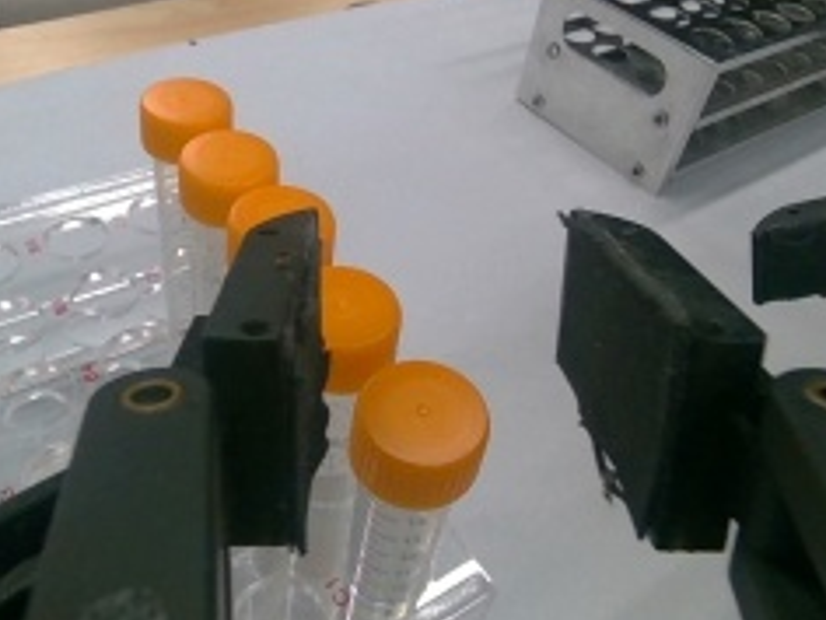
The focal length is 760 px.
**When the perforated metal rack near (705, 40) is dragged toward the photo's centre, which side of it leads, left or right?**
Left

**Two boxes are each made to snugly fit one item, the orange cap near (421, 422) or the perforated metal rack near (705, 40). Which box is made for the orange cap near (421, 422), the bigger box or the smaller box?**
The smaller box

